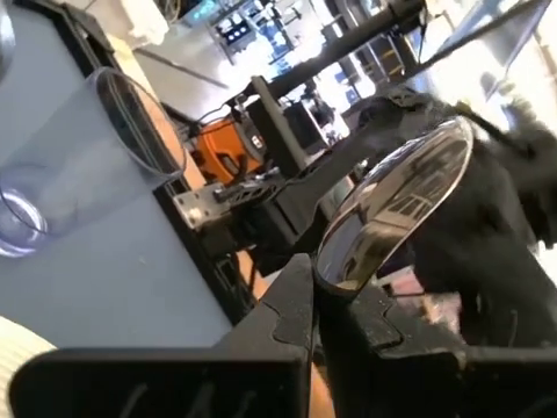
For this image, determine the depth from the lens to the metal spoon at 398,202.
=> about 8.1 cm
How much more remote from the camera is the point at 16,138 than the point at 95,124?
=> about 12.7 cm
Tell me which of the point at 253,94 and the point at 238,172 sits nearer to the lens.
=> the point at 253,94
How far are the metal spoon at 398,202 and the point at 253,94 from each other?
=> about 88.5 cm
